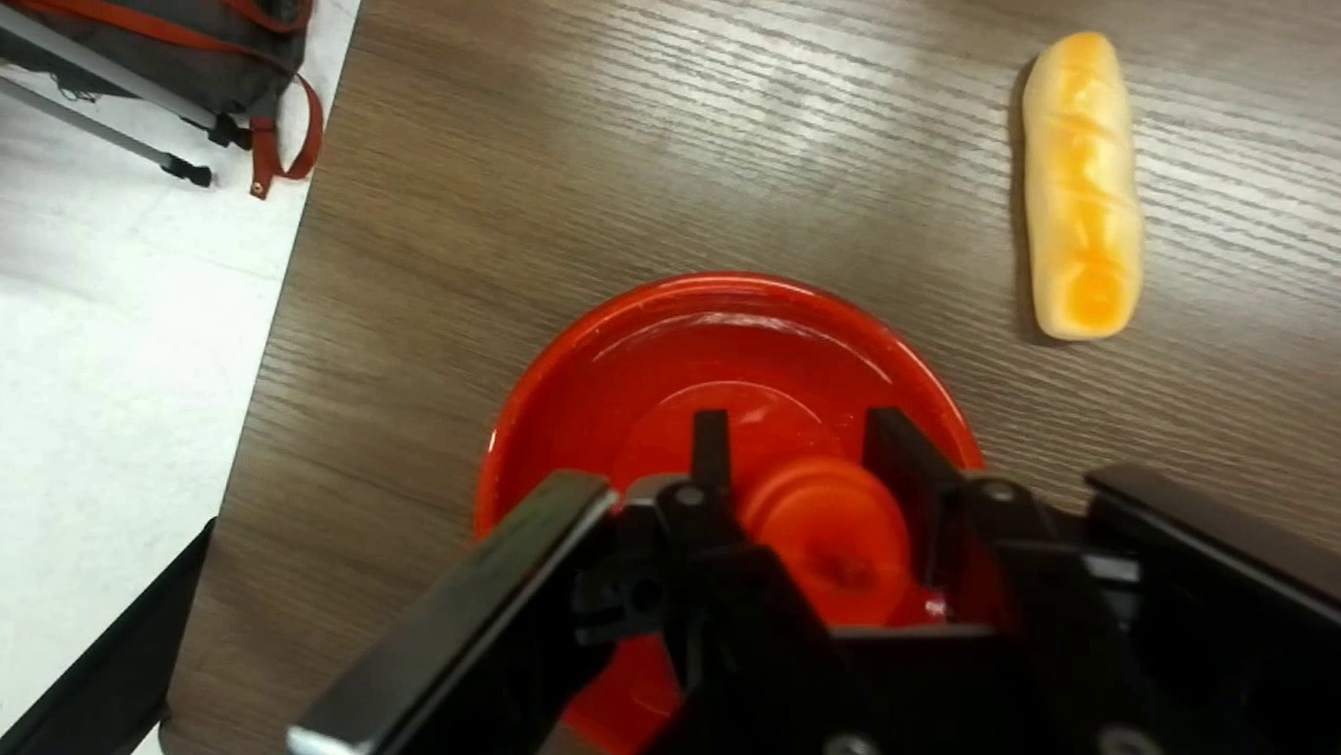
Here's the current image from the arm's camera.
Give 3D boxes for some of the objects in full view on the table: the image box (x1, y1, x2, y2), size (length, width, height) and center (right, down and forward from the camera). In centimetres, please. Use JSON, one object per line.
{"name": "bread roll", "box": [1023, 33, 1143, 340], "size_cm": [9.7, 3.0, 2.7], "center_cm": [13.5, -6.2, 25.8]}

